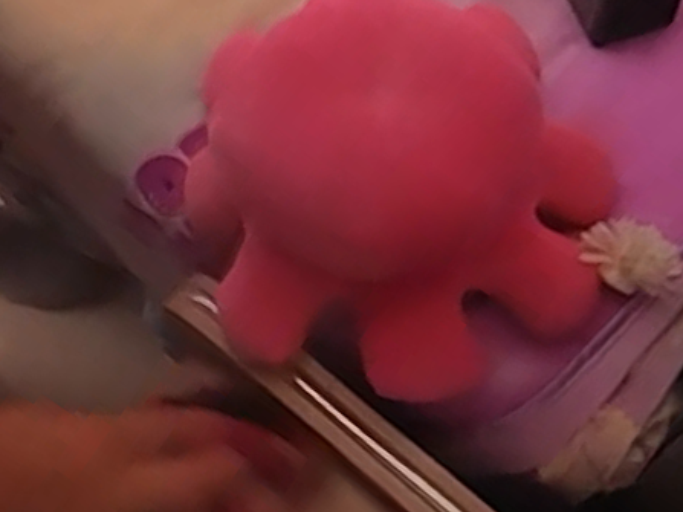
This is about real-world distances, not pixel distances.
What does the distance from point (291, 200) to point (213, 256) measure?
128 millimetres

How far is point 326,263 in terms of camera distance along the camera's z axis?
0.394 meters

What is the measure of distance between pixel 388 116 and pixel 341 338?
0.401 ft

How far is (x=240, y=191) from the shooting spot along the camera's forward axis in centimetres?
39.7

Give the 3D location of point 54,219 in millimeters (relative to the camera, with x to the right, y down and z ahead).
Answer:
(-260, -33, 844)

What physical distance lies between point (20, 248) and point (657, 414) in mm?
682

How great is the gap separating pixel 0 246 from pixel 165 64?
496 millimetres

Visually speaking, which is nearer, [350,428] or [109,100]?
[350,428]

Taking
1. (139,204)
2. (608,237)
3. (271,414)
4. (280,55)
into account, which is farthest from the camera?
(139,204)

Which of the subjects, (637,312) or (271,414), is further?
(271,414)

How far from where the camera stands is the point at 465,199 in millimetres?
373

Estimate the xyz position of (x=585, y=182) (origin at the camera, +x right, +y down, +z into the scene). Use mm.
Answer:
(110, -33, 439)

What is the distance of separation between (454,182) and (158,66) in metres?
0.205

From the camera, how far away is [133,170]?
1.633 feet

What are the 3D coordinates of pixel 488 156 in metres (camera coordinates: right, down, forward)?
(0.056, -0.039, 0.372)

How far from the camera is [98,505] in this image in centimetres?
38.6

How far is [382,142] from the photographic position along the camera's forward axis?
36.3 centimetres

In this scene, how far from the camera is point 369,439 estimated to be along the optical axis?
1.425ft

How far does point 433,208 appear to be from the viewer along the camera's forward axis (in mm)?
370

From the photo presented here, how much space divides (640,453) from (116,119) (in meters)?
0.303

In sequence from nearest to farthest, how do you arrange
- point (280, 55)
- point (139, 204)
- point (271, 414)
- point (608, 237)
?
1. point (280, 55)
2. point (608, 237)
3. point (271, 414)
4. point (139, 204)

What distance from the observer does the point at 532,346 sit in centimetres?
42.0

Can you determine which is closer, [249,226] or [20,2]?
[249,226]
